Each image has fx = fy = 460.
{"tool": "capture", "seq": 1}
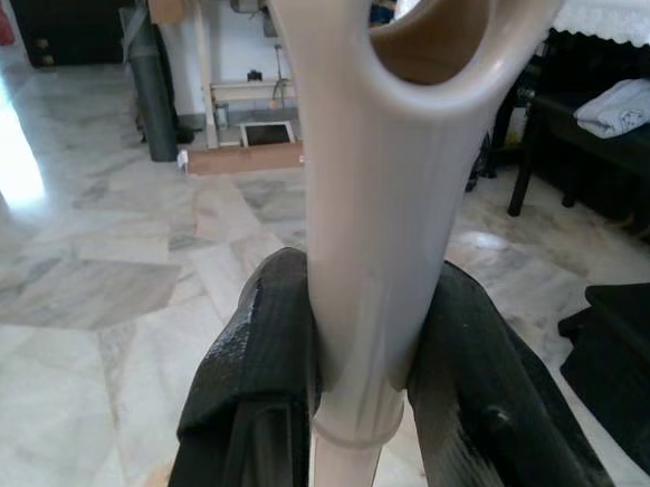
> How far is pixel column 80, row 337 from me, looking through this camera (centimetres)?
111.4
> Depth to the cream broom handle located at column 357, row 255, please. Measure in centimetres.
6.3
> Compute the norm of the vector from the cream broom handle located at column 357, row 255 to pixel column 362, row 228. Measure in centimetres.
0.4
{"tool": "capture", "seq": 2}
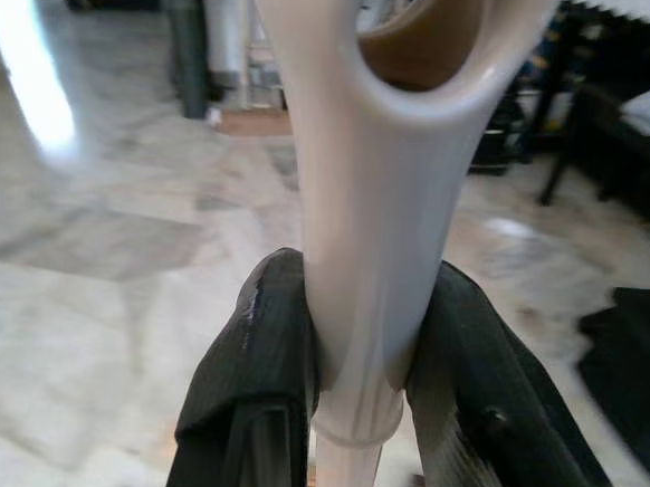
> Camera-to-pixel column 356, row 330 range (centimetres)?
7.3
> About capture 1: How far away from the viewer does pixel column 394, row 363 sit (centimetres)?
8.0
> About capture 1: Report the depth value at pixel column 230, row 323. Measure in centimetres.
7.0
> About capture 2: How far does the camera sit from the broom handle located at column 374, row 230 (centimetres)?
6.1
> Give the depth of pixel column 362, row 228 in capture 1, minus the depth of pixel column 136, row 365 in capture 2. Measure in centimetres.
-91.9
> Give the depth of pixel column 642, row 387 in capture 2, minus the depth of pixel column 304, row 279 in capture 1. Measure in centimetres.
81.3
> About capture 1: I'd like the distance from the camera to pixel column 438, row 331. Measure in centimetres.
7.0
